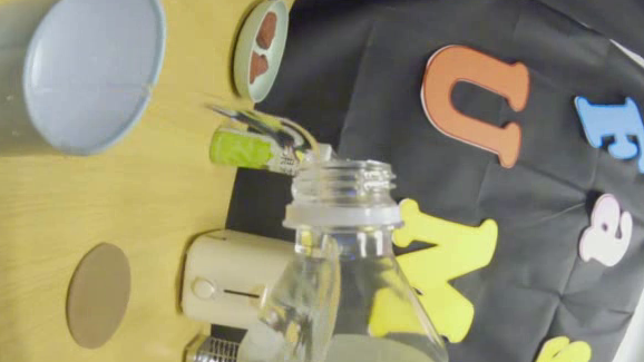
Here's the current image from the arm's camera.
the surface at column 334, row 289 vs the surface at column 594, row 100 closest ... The surface at column 334, row 289.
the surface at column 576, row 344 depth value ... 80cm.
depth to the surface at column 593, row 170 ... 83cm.
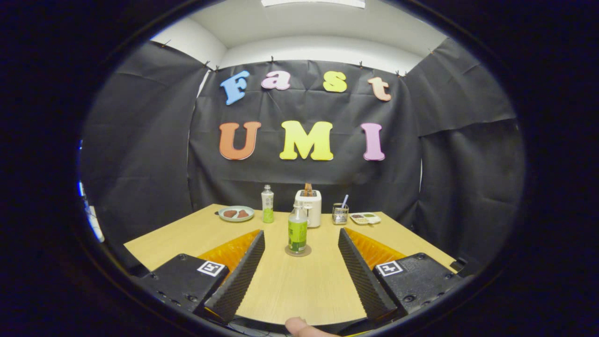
the surface at column 296, row 157 depth value ... 97cm.
depth to the surface at column 334, row 113 ... 98cm.
